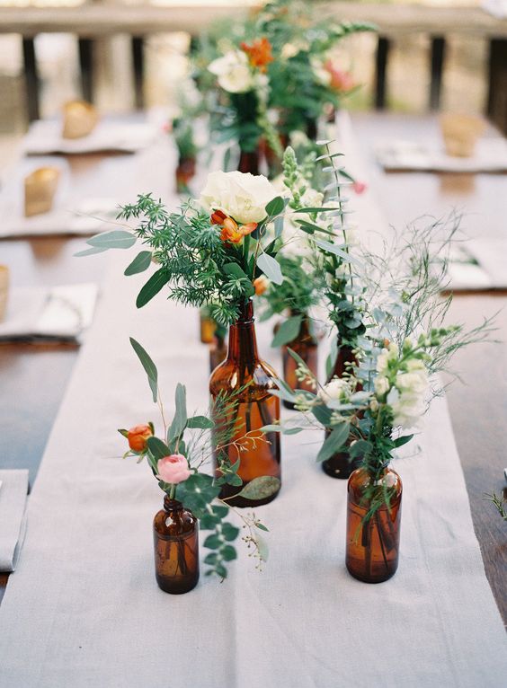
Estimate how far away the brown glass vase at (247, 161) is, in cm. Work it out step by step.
Edges: (254, 150), (254, 175)
Physical size: about 5.8 cm
Apparent size = 175 - 150 = 25 px
Focal length: about 840 px
Depth = focal length * physical size / apparent size = 840 * 5.8 / 25 = 194.9 cm
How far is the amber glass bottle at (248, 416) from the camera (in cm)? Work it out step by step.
Edges: (243, 303), (257, 506)
Physical size: about 24.9 cm
Apparent size = sqrt((257 - 243)^2 + (506 - 303)^2) = 203 px
Depth = focal length * physical size / apparent size = 840 * 24.9 / 203 = 103.0 cm
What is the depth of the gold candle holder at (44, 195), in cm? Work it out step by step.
Edges: (42, 167), (42, 214)
Physical size: about 11.2 cm
Apparent size = 214 - 167 = 47 px
Depth = focal length * physical size / apparent size = 840 * 11.2 / 47 = 200.2 cm
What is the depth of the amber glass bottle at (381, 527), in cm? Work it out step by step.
Edges: (385, 470), (382, 582)
Physical size: about 12.4 cm
Apparent size = sqrt((385 - 382)^2 + (582 - 470)^2) = 112 px
Depth = focal length * physical size / apparent size = 840 * 12.4 / 112 = 93.0 cm
